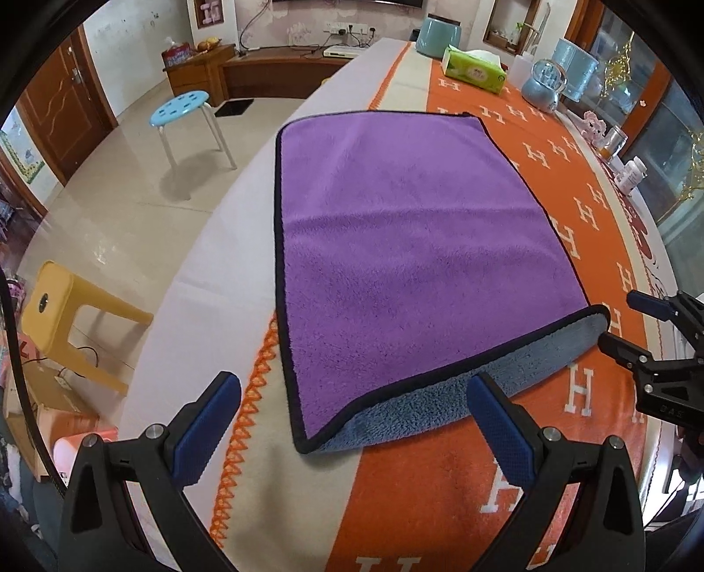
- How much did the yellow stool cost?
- Can't tell from the photo.
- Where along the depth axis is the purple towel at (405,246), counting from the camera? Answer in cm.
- approx. 20.3 centimeters
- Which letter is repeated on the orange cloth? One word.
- H
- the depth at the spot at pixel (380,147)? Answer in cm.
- approx. 25.4 centimeters
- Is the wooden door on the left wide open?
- No, it's closed.
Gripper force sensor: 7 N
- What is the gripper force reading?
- 7 N
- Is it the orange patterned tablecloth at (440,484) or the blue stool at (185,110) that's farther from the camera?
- the blue stool
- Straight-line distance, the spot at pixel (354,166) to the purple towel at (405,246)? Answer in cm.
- approx. 9.9 centimeters
